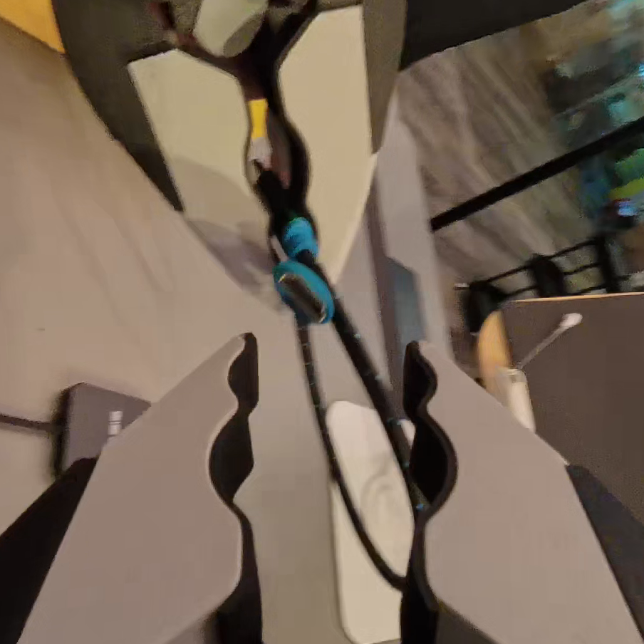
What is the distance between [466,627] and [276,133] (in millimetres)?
172

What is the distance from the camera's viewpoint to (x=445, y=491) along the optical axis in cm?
8.5

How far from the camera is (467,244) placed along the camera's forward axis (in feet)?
10.170

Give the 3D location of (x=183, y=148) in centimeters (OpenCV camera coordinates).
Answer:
(-3.9, -4.7, 17.1)

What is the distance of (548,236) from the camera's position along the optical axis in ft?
15.125

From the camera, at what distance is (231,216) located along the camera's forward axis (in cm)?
18.4

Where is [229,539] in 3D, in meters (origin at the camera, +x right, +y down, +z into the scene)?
(-0.013, 0.030, 0.076)

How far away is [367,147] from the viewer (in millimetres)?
188

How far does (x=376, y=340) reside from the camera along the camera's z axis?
2.198 ft

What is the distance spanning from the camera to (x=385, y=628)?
1.636 feet

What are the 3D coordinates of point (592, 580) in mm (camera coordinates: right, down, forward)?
(35, 33, 69)

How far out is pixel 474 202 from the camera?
6.817 feet

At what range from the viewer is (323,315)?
0.569ft
